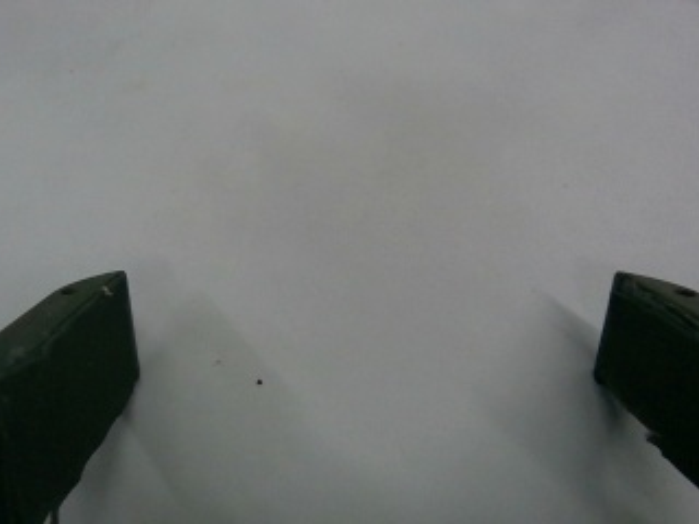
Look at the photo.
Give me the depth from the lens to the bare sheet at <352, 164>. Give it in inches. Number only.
4.6
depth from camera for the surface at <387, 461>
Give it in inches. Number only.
3.5
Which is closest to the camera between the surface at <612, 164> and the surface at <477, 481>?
surface at <477, 481>
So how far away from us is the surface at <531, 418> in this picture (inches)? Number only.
3.7
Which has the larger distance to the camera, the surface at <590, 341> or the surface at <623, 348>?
surface at <590, 341>
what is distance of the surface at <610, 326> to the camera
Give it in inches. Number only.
3.3
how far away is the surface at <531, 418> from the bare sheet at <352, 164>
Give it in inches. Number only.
2.7
